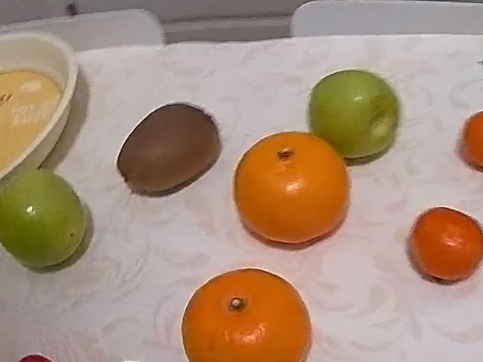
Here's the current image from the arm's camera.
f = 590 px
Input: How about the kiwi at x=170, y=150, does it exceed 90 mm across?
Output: no
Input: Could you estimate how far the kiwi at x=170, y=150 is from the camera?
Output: around 328 mm
